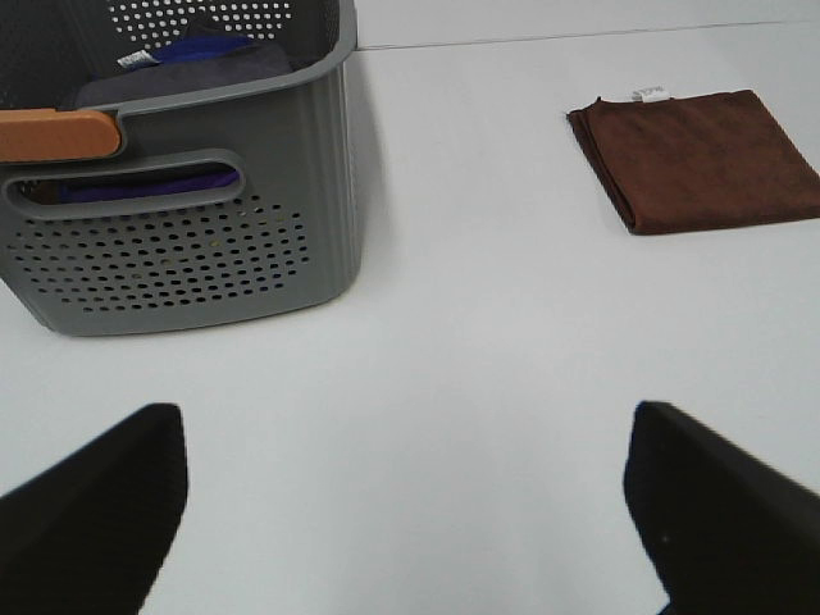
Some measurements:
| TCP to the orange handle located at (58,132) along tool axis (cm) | 19 |
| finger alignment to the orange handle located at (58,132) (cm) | left: 15, up: 3 |
